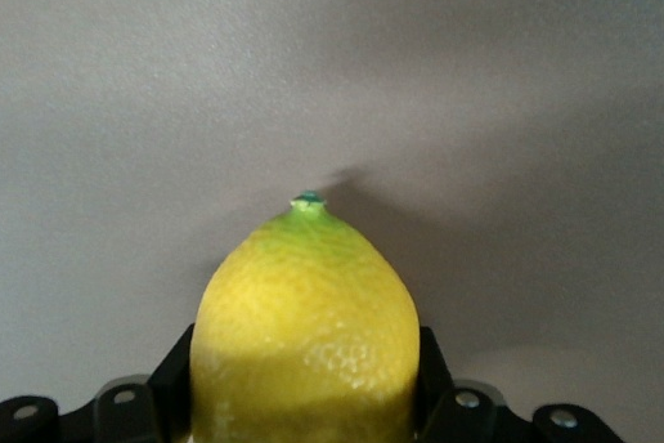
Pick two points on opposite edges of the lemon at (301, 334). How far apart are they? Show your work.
Real size ≈ 5.7 cm
Endpoints: (193, 334), (418, 334)
Apparent size = 418 − 193 = 225 px
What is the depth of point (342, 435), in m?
0.110
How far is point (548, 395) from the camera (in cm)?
16.9
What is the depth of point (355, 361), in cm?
11.2
